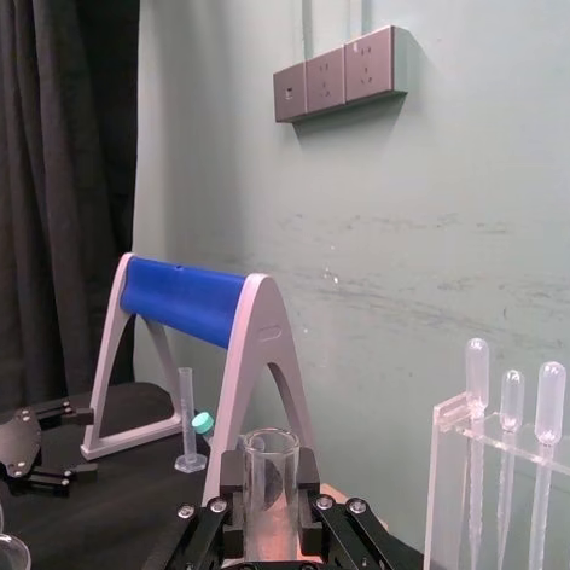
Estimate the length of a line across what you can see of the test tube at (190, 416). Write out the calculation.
Physical size ≈ 13.5 cm
Edge pixels: (190, 368), (190, 472)
Apparent size = 472 - 368 = 104 px
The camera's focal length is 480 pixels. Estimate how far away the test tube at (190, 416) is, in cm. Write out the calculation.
Depth = focal length · physical size / apparent size = 480 · 13.5 / 104 = 62.3 cm
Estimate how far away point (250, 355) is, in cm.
41.8
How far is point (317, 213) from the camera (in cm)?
86.7
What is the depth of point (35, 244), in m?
1.045
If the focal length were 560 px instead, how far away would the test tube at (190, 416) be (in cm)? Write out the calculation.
Depth = focal length · physical size / apparent size = 560 · 13.5 / 104 = 72.7 cm
